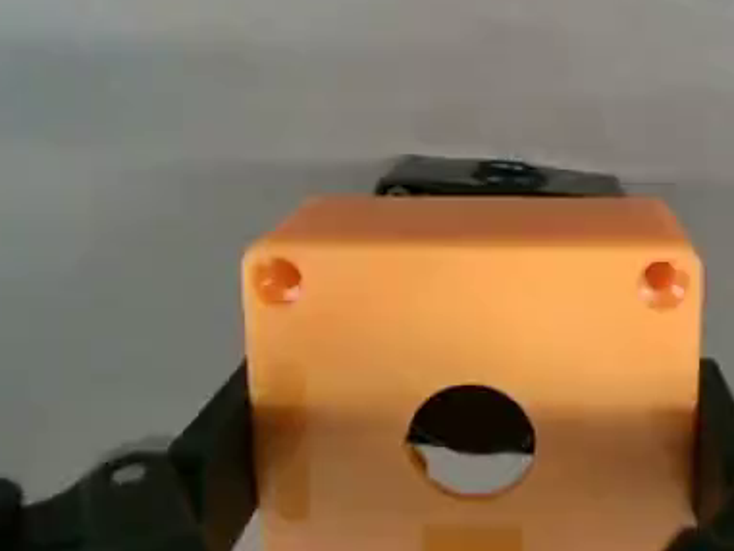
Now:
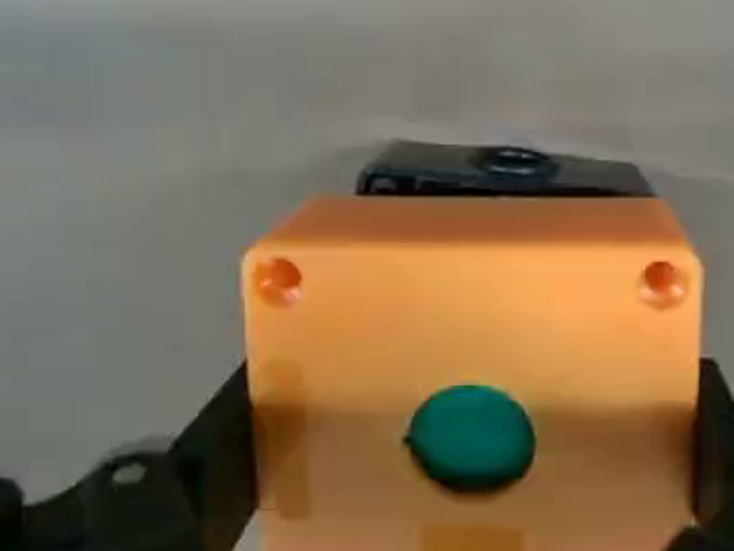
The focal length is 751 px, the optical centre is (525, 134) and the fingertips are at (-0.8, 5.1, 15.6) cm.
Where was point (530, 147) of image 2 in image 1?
[522, 160]
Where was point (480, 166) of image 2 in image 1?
[480, 178]
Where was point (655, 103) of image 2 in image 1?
[636, 121]
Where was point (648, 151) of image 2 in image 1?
[630, 163]
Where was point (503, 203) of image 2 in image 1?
[505, 202]
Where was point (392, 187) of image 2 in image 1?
[402, 196]
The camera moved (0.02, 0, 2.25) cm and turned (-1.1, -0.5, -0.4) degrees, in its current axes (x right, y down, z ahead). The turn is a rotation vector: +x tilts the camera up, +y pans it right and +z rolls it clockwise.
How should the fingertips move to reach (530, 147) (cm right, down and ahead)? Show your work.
In image 1: (522, 160)
Lens distortion: small
With the camera's turn undone = (522, 160) rotated by (1.1, 0.5, 0.4) degrees = (528, 146)
Disparity in x = 528 - 530 = -2 px, too small to triangulate
Depth ≈ 19.7 cm
Right of the camera = (x - centre x) · depth / focal length = (530 - 525) · 19.7 / 751 = 0.1 cm
Down from the camera = (y - centre y) · depth / focal length = (147 - 134) · 19.7 / 751 = 0.3 cm
From the fingertips = (right, down, depth) - fingertips = (0.1, 0.3, 19.7) - (-0.8, 5.1, 15.6) = (0.9, -4.8, 4.1) cm
Between the fingers? no
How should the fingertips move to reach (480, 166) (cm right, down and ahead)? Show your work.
In image 1: (480, 178)
Lens distortion: small
With the camera's turn undone = (480, 178) rotated by (1.1, 0.5, 0.4) degrees = (486, 163)
Disparity in x = 486 - 480 = 6 px, too small to triangulate
Depth ≈ 18.5 cm
Right of the camera = (x - centre x) · depth / focal length = (480 - 525) · 18.5 / 751 = -1.1 cm
Down from the camera = (y - centre y) · depth / focal length = (166 - 134) · 18.5 / 751 = 0.8 cm
From the fingertips = (right, down, depth) - fingertips = (-1.1, 0.8, 18.5) - (-0.8, 5.1, 15.6) = (-0.3, -4.3, 2.9) cm
Between the fingers? no
